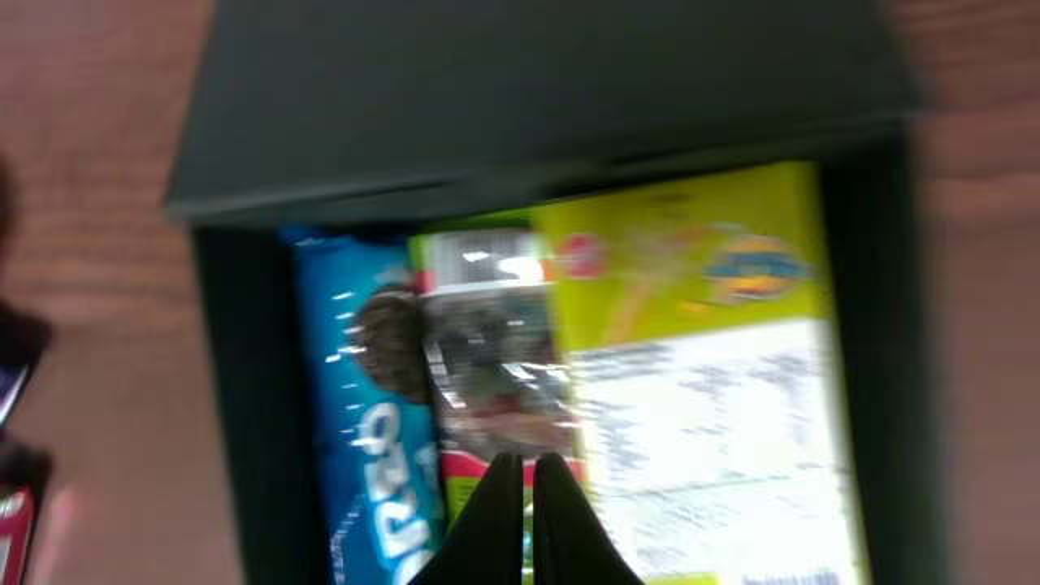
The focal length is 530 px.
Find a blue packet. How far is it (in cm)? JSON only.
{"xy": [359, 309], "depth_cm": 17.9}
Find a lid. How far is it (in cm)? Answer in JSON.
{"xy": [369, 98], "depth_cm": 14.9}
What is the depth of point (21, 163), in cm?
23.7
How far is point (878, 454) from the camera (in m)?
0.147
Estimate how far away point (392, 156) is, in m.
0.140
